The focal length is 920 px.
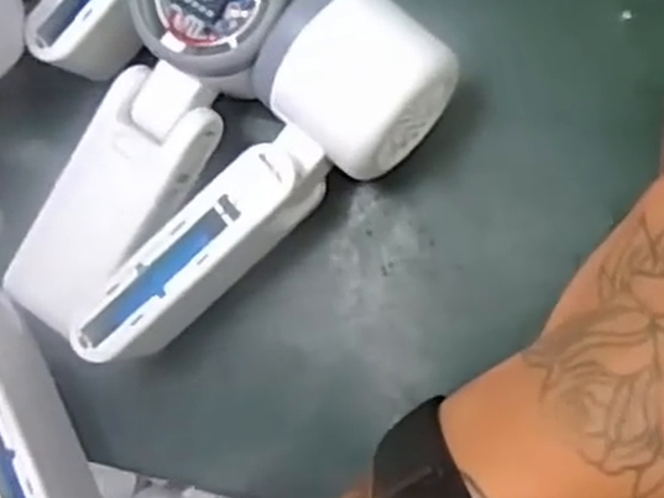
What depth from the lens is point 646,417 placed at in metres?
0.244

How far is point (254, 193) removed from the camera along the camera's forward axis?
0.327 m

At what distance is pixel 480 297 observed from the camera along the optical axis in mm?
342

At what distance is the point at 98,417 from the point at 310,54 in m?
0.169

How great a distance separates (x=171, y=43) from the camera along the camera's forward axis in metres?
0.331

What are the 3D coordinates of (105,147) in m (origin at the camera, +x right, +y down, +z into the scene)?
(-0.081, -0.037, 0.350)

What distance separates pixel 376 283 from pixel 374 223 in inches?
0.94

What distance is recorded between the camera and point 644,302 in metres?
0.253

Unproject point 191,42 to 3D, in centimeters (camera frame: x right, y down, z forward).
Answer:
(-4.8, -7.3, 33.2)

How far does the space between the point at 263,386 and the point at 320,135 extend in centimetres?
10.5

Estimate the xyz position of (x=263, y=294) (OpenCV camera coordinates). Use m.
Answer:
(-0.025, 0.018, 0.364)

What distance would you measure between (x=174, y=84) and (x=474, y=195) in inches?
4.68

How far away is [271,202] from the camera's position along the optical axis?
1.068ft

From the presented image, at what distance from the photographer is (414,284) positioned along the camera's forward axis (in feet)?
1.150

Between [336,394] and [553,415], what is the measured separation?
0.383ft

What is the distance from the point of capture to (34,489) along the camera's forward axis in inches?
13.33

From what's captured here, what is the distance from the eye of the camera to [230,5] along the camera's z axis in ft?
1.082

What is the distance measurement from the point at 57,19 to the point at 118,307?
0.109 m
